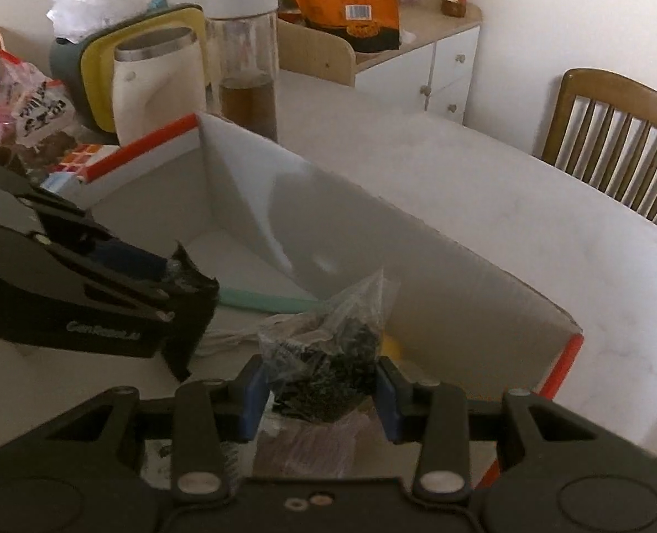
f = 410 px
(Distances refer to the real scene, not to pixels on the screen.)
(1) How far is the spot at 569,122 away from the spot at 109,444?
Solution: I'd say 1.031 meters.
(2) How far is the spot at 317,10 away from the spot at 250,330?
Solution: I'd say 0.512 meters.
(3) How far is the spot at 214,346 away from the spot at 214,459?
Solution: I'd say 0.207 meters.
